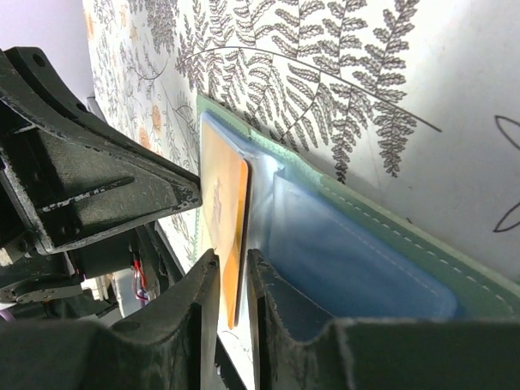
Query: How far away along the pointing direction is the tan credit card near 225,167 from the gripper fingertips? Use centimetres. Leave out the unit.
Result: 3.1
